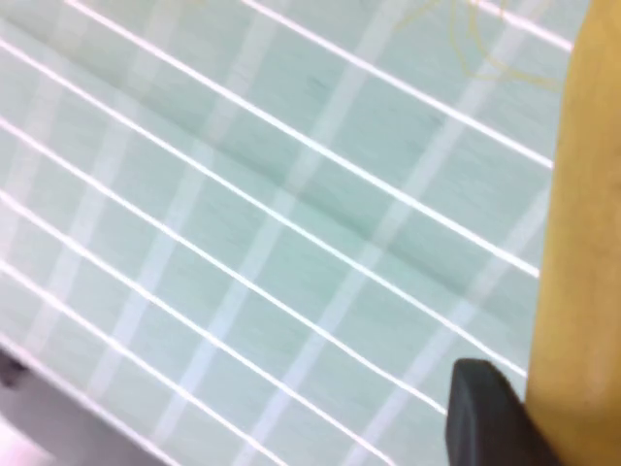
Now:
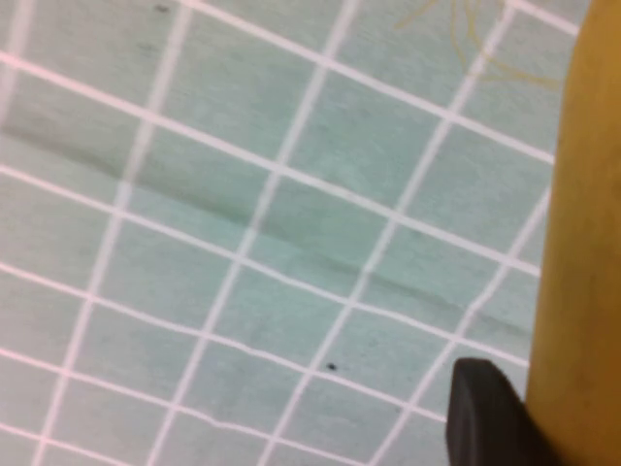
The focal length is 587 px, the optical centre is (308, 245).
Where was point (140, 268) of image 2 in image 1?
[370, 319]
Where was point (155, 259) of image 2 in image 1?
[384, 314]
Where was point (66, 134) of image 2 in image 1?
[340, 203]
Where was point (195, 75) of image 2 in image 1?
[451, 172]
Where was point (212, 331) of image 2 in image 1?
[418, 388]
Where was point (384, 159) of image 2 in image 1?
hidden
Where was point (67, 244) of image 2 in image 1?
[319, 287]
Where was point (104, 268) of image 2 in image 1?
[342, 313]
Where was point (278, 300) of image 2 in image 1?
hidden
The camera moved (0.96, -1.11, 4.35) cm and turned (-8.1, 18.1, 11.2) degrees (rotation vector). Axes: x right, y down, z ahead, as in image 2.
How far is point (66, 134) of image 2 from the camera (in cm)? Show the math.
Same point in image 1: (340, 203)
Lens distortion: small
Without the rotation = (340, 203) rotated by (8.1, -18.1, -11.2) degrees = (132, 128)
Parallax in x = 132 - 66 = 66 px
Pixels from centre = 132 - 308 = -176 px
Depth = (focal length * move right - pixels from centre * move ahead) / parallax = (587 * 0.96 - (-176) * 4.35) / 66 = (563.52 - (-765.6)) / 66 = 1329.12 / 66 = 20.1 cm
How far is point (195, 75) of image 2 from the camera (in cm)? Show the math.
Same point in image 1: (451, 172)
Lens distortion: small
Without the rotation = (451, 172) rotated by (8.1, -18.1, -11.2) degrees = (240, 79)
Parallax in x = 240 - 195 = 45 px
Pixels from centre = 240 - 308 = -68 px
Depth = (focal length * move right - pixels from centre * move ahead) / parallax = (587 * 0.96 - (-68) * 4.35) / 45 = (563.52 - (-295.8)) / 45 = 859.32 / 45 = 19.1 cm
